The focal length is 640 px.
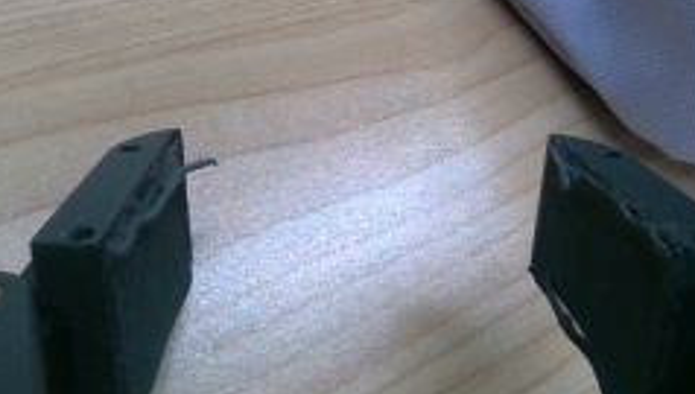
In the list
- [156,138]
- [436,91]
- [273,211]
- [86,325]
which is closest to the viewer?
[86,325]

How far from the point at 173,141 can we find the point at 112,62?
0.136 feet

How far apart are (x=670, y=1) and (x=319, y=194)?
0.079m

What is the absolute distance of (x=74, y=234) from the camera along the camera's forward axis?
6.6cm

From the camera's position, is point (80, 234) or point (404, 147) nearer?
point (80, 234)

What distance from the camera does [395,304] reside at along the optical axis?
0.113 m

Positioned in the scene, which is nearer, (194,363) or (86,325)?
(86,325)

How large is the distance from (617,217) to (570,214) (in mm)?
10

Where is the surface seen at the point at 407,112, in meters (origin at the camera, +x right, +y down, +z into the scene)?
(0.013, -0.018, 0.135)

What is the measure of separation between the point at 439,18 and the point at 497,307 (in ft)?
0.235

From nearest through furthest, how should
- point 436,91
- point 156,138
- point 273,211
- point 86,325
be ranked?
point 86,325 < point 156,138 < point 273,211 < point 436,91

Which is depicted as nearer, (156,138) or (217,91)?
(156,138)

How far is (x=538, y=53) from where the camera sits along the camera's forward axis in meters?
0.157

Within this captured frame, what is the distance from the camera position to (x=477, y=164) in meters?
0.134

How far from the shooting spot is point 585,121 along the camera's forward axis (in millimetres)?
150

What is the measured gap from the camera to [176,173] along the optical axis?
3.40 inches

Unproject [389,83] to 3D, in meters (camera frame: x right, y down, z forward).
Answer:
(0.009, -0.025, 0.138)

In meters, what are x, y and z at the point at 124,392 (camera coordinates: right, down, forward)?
(-0.025, 0.021, 0.069)

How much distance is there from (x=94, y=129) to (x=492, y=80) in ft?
0.287

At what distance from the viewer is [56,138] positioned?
10.9 cm

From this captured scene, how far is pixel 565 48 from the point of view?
0.492 feet

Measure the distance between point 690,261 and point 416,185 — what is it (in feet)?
0.206

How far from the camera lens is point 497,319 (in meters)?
0.118
